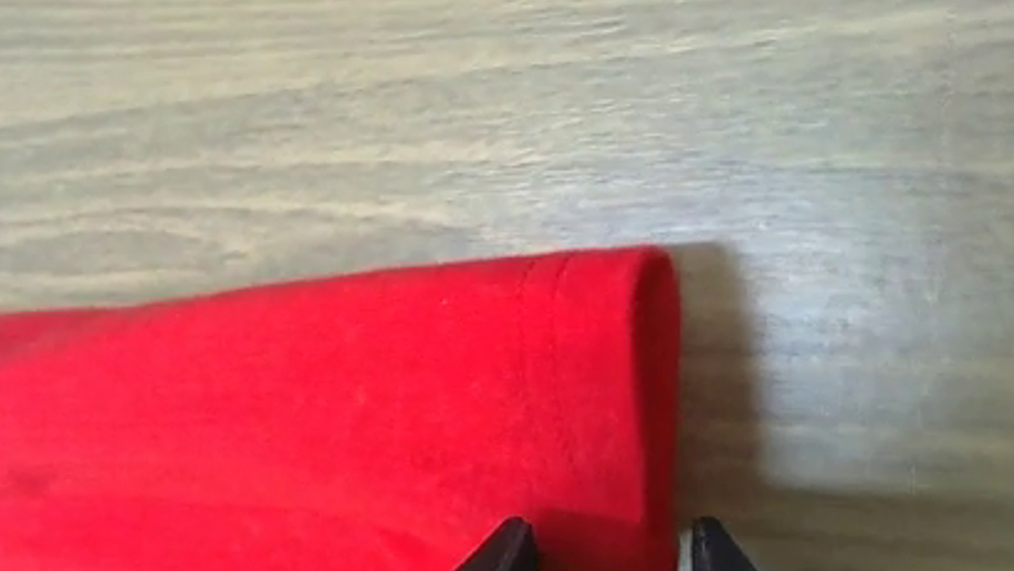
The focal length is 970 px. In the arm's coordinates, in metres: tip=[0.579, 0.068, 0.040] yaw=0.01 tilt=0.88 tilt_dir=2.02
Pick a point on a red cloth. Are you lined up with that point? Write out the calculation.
Red cloth: at (132, 515)
Going straight down, the gripper lands at: (621, 533)
Gap right in the image: about -0.129 m
Gap up in the image: about -0.010 m
Image right, in the arm's axes = (cos(yaw), sin(yaw)) = (cos(0.01), sin(0.01)) = (1.000, 0.010)
Image up, in the arm's axes = (-sin(yaw), cos(yaw)) = (-0.010, 1.000)
Move = gap right * image right + gap up * image up = -0.129 * (1.000, 0.010) + (-0.010) * (-0.010, 1.000) = (-0.129, -0.011) m
Goal = tip + move = (0.579, 0.068) + (-0.129, -0.011) = (0.450, 0.057) m
Distance to move = sqrt((-0.129)^2 + (-0.011)^2) = 0.129 m
Lined up (within 0.02 m)? 0.129 >= 0.02, so no
